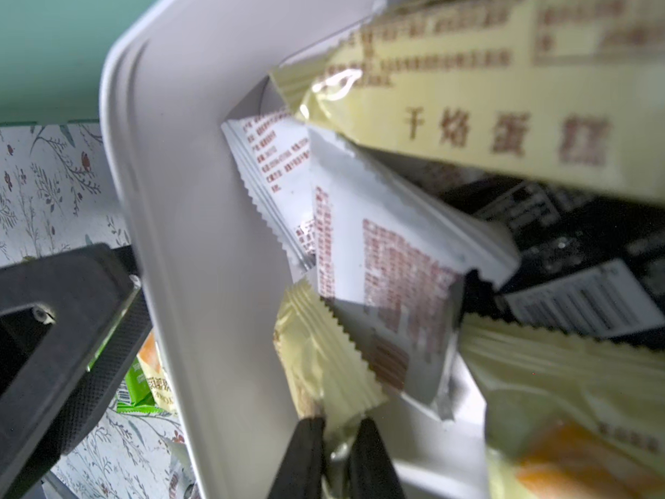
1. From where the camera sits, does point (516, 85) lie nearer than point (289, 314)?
yes
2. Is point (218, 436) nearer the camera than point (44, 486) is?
yes
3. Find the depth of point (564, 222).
approx. 70 millimetres
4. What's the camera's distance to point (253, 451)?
approx. 131 millimetres
